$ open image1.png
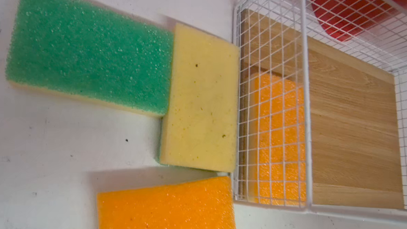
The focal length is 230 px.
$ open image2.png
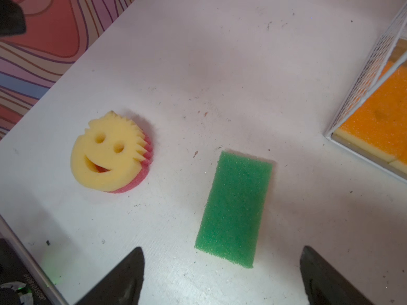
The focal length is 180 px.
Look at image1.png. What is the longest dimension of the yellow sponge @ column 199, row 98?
About 11.5 cm
